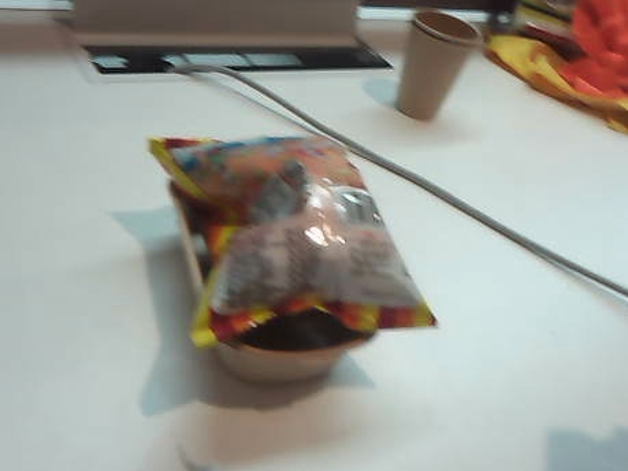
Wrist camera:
Of the surface at <220, 4> and the surface at <125, 184>, the one farther from the camera is the surface at <220, 4>.
In this image, the depth of the surface at <501, 400> is roughly 42 cm.
Of the surface at <471, 196> and the surface at <193, 214>, the one in front from the camera's view is the surface at <193, 214>.
The z-distance from the camera to the surface at <450, 466> is 37 cm.
The surface at <203, 36> sits 74 cm from the camera.
